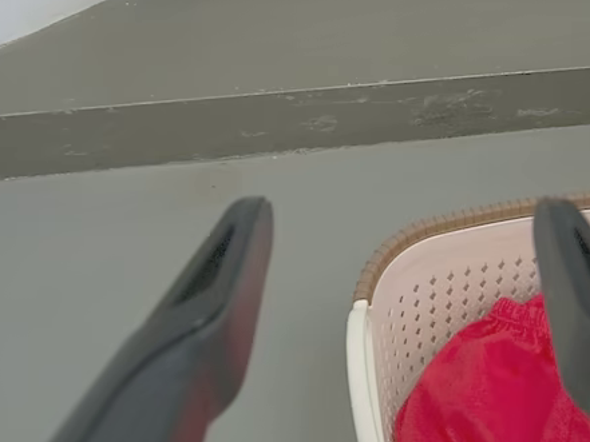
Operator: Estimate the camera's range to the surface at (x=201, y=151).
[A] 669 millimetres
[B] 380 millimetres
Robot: [A] 669 millimetres
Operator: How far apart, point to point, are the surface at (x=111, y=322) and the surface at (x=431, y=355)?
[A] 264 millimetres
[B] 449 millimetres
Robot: [A] 264 millimetres
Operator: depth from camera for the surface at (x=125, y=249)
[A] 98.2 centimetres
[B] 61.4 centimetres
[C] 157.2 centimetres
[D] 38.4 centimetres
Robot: [B] 61.4 centimetres
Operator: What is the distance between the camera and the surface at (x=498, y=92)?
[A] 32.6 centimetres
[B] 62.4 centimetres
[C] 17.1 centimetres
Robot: [B] 62.4 centimetres
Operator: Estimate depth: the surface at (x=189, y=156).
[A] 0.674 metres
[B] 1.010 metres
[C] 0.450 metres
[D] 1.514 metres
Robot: [A] 0.674 metres
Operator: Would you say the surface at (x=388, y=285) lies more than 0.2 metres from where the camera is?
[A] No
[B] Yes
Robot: [B] Yes
